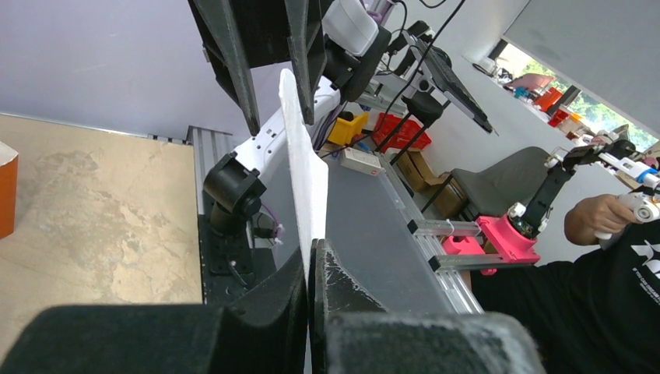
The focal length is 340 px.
Input: Which is closer: the point at column 465, row 54, the point at column 86, row 195?
Output: The point at column 86, row 195.
Input: Which is closer: the point at column 351, row 97, the point at column 391, row 168?
Output: The point at column 351, row 97.
Input: Which is closer: the point at column 358, row 205, the point at column 437, row 135?
Output: The point at column 358, row 205.
